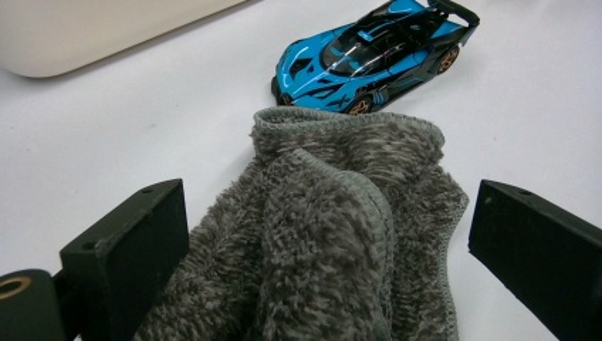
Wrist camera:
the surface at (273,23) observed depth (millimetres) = 264
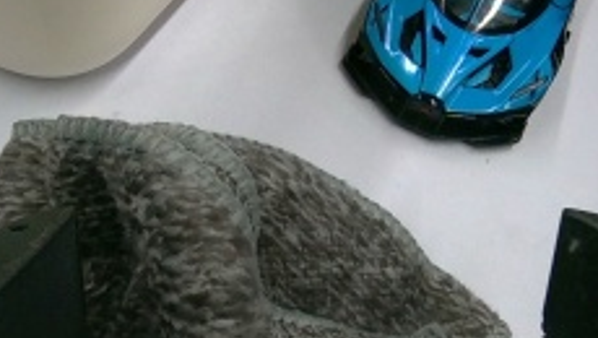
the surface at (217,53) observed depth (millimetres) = 205
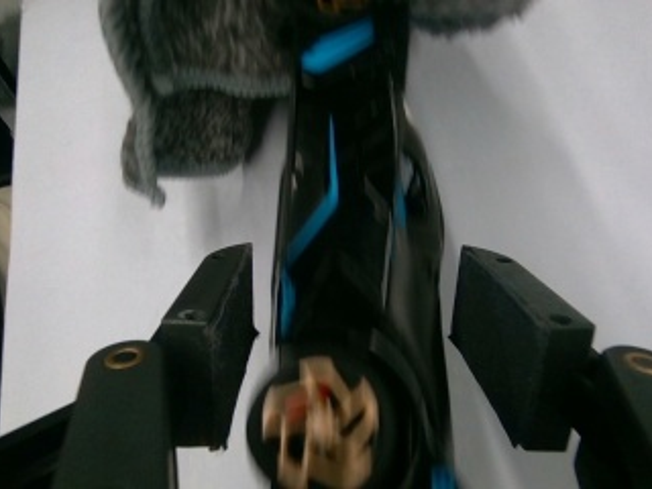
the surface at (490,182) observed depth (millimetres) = 149
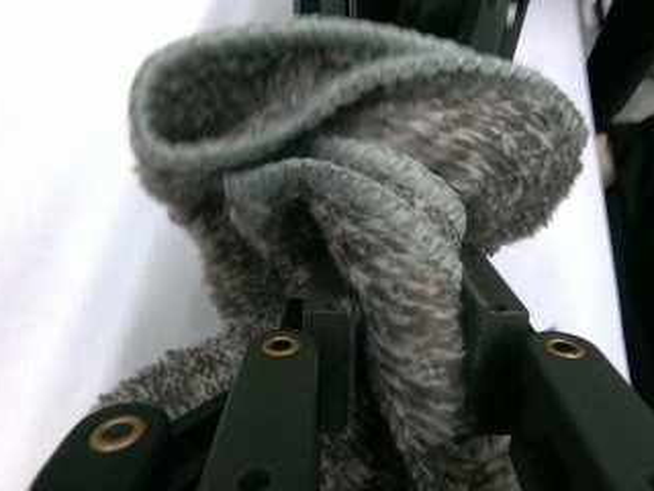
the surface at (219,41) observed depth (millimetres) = 79
